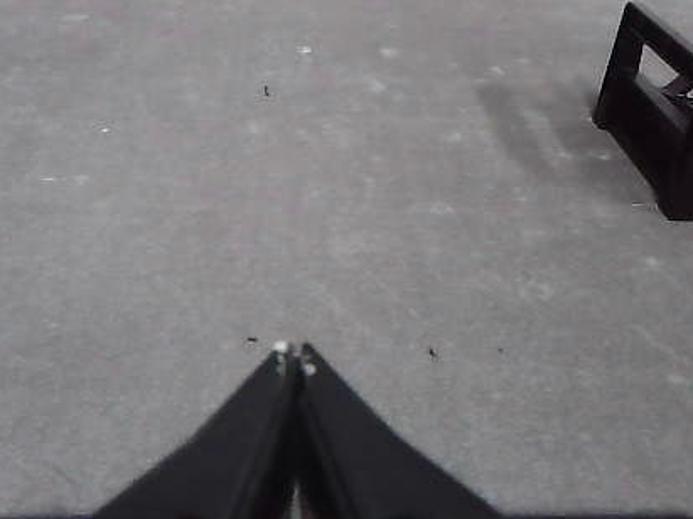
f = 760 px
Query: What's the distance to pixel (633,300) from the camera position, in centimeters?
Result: 35.0cm
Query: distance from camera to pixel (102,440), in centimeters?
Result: 26.0cm
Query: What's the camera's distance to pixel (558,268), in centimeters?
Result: 36.4cm
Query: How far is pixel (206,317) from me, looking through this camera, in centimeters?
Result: 31.4cm
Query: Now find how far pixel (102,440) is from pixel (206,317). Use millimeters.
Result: 71mm
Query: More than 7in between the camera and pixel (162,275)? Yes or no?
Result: Yes
